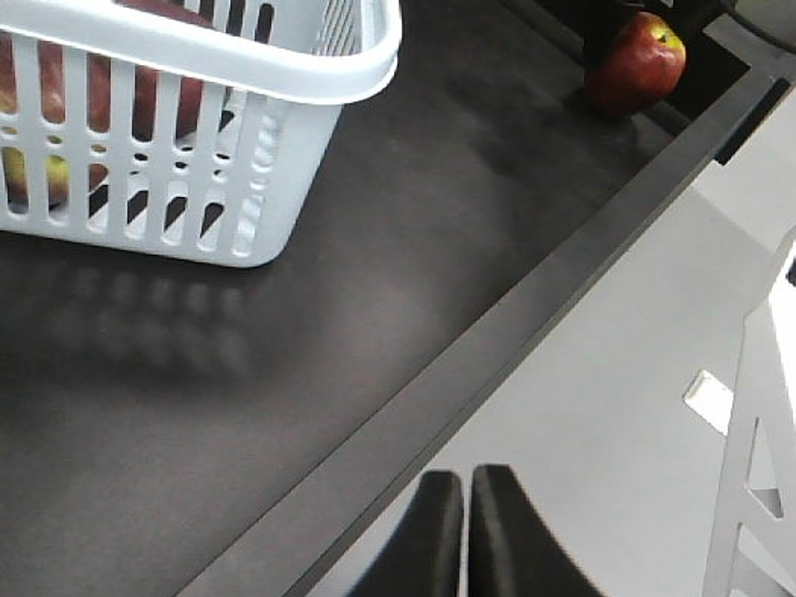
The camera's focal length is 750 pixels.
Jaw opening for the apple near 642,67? 58 mm
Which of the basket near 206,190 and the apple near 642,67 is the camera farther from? the apple
